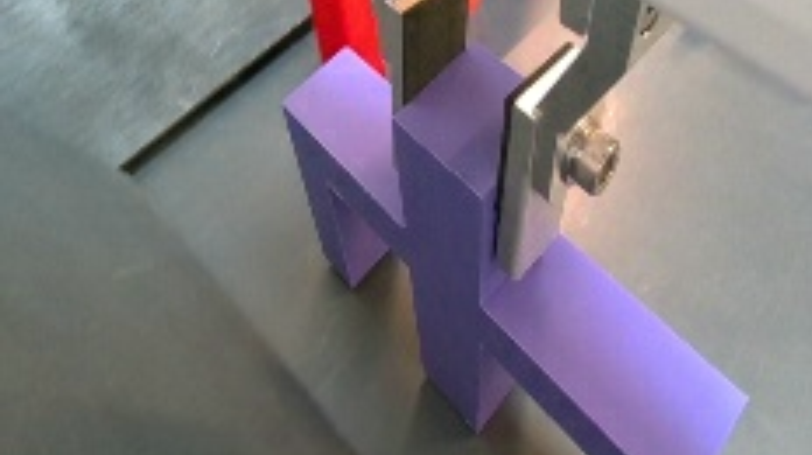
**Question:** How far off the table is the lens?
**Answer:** 19.4 centimetres

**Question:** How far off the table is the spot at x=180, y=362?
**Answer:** 4.0 centimetres

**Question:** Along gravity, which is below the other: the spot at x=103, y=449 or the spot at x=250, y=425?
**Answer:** The spot at x=250, y=425

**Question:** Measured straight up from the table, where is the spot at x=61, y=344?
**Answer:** 6.5 centimetres

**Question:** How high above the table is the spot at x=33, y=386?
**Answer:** 7.5 centimetres

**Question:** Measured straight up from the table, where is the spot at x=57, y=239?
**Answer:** 5.0 centimetres

